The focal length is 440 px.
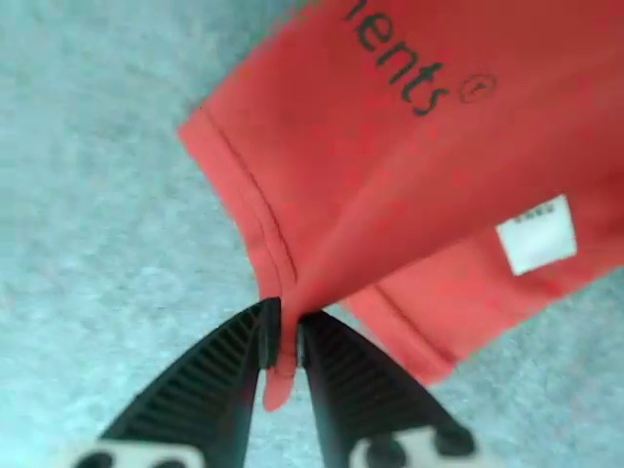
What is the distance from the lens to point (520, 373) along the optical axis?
200 millimetres

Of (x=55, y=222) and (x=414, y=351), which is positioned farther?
(x=55, y=222)

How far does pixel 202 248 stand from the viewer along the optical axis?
21.3 cm

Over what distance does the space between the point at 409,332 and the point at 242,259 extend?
0.083m

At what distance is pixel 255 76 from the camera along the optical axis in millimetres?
175

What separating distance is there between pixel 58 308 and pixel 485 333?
21.7 cm

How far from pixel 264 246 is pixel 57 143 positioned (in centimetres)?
11.5

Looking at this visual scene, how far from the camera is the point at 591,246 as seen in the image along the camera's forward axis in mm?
165

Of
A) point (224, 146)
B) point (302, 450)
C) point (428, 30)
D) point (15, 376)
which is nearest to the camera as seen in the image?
point (428, 30)

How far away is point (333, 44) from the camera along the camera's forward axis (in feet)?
0.542

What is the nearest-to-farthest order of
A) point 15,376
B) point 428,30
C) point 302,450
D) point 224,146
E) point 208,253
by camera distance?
point 428,30
point 224,146
point 208,253
point 302,450
point 15,376

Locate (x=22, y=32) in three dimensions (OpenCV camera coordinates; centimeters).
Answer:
(-13.2, -9.3, 20.1)

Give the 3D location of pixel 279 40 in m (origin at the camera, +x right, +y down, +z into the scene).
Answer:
(-0.012, -0.076, 0.172)

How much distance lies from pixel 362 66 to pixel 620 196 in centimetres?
10.5

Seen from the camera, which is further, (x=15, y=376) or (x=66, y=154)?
(x=15, y=376)

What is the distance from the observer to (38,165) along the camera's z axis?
0.218m

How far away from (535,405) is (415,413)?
15.0 centimetres

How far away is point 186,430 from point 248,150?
0.123m

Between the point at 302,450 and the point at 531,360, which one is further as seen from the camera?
the point at 302,450

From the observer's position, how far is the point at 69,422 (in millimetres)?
262

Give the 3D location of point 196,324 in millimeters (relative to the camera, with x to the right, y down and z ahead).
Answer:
(-58, 46, 226)

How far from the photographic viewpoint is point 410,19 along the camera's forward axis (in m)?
0.158

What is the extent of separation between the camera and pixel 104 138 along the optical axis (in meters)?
0.207
